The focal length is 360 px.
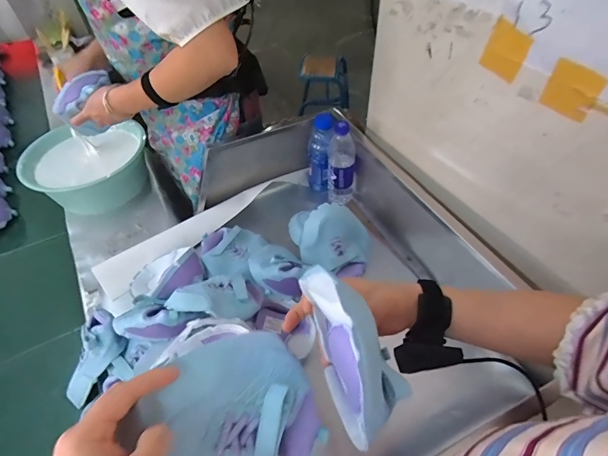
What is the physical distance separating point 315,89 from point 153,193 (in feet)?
4.536

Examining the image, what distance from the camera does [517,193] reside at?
55.6 cm

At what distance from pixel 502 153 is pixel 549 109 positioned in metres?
0.099

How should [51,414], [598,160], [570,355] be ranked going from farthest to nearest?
[51,414]
[598,160]
[570,355]

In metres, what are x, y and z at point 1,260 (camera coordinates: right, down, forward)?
(-0.749, 0.081, 0.893)

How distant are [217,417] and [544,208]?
20.32 inches

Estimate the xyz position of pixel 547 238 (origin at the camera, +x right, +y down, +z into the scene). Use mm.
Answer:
(363, 16, 538)

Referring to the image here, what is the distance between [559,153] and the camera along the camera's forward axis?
0.479 meters

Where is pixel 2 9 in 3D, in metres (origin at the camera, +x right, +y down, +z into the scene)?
(-1.322, -0.955, 1.579)

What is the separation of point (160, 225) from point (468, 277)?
2.348 ft

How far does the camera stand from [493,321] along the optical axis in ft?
1.319

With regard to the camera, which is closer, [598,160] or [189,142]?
[598,160]

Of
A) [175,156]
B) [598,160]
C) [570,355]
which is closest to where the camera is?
[570,355]

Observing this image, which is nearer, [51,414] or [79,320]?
[51,414]

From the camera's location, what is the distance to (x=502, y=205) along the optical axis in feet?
1.942

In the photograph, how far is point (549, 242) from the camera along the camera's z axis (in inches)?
21.15

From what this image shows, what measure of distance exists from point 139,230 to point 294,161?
43.0cm

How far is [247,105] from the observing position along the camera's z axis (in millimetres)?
872

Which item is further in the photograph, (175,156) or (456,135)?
(175,156)

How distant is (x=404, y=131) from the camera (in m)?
0.728

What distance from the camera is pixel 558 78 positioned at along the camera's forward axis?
1.401 feet

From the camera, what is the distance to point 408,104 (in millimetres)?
686

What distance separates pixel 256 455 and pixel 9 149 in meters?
1.362
